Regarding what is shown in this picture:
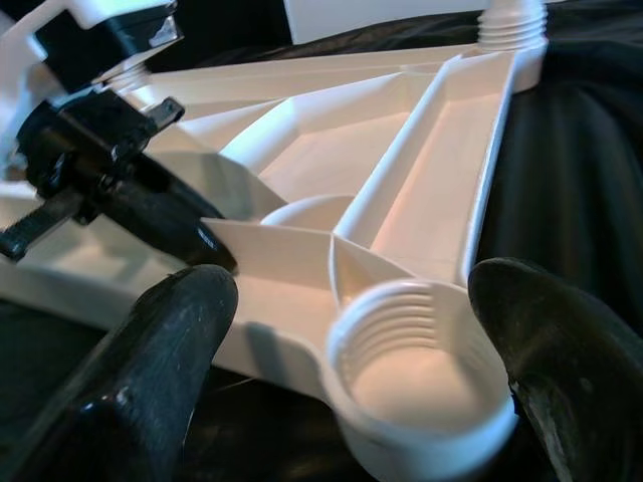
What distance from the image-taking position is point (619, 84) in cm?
29.9

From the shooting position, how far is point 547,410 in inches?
2.88

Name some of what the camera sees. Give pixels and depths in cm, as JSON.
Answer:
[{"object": "empty socket", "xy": [418, 386], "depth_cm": 12.4}]

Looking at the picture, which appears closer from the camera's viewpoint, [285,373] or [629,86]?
[285,373]

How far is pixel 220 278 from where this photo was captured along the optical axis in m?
0.095

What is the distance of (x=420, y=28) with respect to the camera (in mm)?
571

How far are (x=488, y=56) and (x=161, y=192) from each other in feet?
0.943

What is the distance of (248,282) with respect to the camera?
0.638 feet

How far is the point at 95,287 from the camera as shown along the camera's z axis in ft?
0.546

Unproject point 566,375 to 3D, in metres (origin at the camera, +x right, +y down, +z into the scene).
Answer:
(0.041, 0.023, 0.068)

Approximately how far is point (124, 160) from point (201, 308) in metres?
0.130

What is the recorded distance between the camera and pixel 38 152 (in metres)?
0.173

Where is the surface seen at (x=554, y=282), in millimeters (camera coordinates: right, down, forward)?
(43, 8, 75)

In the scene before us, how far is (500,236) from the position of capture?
7.68 inches

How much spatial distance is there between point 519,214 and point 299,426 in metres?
0.151

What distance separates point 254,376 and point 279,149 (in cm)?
20.5

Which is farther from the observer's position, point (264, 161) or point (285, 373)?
point (264, 161)
